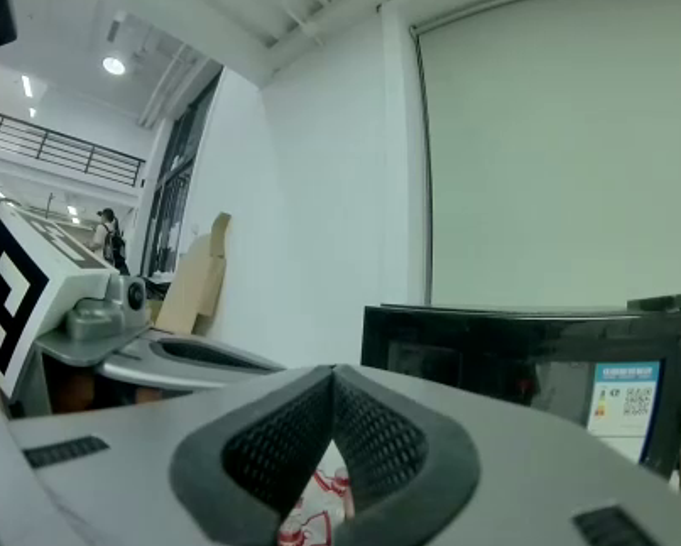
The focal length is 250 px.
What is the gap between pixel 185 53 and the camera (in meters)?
2.870

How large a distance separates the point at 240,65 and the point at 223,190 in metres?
0.965

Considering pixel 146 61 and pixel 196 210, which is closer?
pixel 196 210

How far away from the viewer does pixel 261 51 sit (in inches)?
56.81

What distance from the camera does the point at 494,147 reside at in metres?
0.854

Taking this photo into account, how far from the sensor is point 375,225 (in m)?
0.994

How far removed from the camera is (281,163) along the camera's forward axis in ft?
4.570

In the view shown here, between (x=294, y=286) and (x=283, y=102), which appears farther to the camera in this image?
(x=283, y=102)

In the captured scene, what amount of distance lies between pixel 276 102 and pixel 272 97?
98 mm

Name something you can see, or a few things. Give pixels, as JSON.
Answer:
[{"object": "fridge", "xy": [531, 377]}]

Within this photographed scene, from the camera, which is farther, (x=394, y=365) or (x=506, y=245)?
(x=506, y=245)

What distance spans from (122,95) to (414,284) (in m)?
6.897

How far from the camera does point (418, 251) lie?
36.51 inches

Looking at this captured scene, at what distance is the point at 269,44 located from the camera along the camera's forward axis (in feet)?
4.771

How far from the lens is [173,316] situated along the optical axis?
5.570 ft

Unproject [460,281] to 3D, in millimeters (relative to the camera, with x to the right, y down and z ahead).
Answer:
(451, 39, 921)

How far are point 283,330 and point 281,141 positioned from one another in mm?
1118

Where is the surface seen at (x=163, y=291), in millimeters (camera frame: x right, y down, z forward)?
(-1747, 227, 2234)
